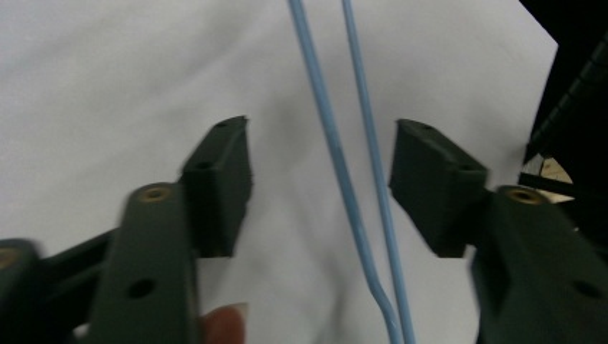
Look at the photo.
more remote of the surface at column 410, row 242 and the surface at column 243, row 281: The surface at column 410, row 242
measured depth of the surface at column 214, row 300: 10.9 centimeters
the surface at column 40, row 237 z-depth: 9.3 centimeters
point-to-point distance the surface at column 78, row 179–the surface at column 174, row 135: 3.5 centimeters
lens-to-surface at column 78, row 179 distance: 10.2 centimeters
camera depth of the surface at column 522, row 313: 5.4 centimeters
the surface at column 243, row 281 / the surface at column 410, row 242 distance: 8.9 centimeters
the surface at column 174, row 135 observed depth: 12.1 centimeters
